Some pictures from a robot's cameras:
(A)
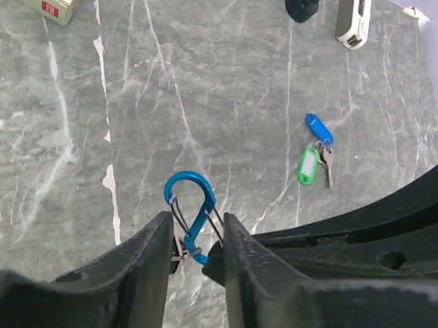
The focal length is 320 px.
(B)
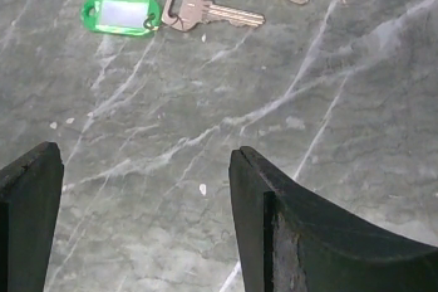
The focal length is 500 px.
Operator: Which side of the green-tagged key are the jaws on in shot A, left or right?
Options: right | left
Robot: left
